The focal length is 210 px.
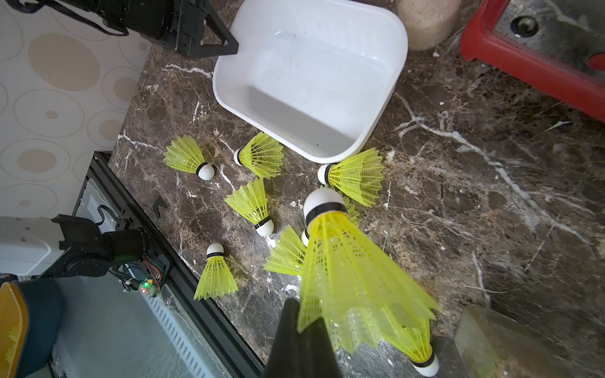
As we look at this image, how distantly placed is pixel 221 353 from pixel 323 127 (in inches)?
15.25

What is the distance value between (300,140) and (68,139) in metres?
0.60

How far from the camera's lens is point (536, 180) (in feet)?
0.69

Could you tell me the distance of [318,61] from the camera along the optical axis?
0.31m

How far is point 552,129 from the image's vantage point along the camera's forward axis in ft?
0.69

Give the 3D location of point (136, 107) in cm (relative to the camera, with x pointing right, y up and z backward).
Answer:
(-39.4, 17.9, -50.4)

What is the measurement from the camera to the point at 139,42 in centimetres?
52.8

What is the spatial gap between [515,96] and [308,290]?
0.29m

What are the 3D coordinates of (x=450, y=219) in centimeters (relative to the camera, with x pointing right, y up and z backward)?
(16.8, -3.3, -23.9)

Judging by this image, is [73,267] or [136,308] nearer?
[73,267]

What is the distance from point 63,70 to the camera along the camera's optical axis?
45.5cm

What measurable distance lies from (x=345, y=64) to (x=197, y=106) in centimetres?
29.3

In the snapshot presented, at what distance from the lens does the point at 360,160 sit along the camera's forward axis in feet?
0.83

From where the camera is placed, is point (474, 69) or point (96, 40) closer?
point (474, 69)

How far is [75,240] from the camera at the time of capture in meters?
0.34

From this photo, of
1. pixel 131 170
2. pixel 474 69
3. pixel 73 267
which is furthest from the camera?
pixel 131 170

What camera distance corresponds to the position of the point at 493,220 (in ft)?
0.73
